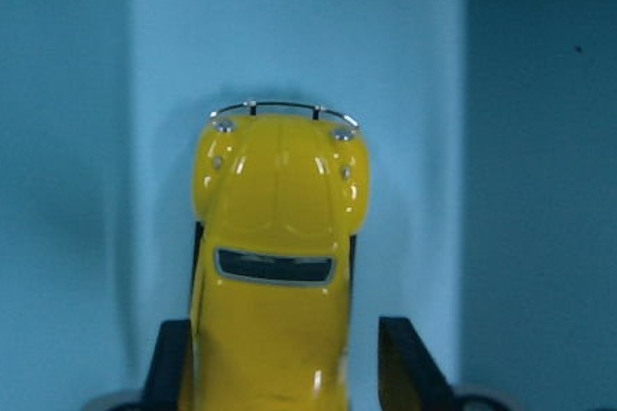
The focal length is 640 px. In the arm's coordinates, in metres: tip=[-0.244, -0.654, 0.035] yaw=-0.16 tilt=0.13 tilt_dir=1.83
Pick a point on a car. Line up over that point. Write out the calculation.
Car: at (275, 262)
Where the gripper would land: (285, 359)
Gap right in the picture ~ -0.002 m
Gap up in the picture ~ 0.025 m
Picture right, in the arm's axes = (cos(yaw), sin(yaw)) = (cos(-0.16), sin(-0.16)) = (0.987, -0.159)
Picture up, in the arm's axes = (-sin(yaw), cos(yaw)) = (0.159, 0.987)
Move = gap right * picture right + gap up * picture up = -0.002 * (0.987, -0.159) + 0.025 * (0.159, 0.987) = (0.002, 0.025) m
Target = tip + move = (-0.244, -0.654) + (0.002, 0.025) = (-0.242, -0.629) m
Length of the move = sqrt(0.002**2 + 0.025**2) = 0.025 m
Lined up already (within 0.02 m)? 0.025 >= 0.02, so no
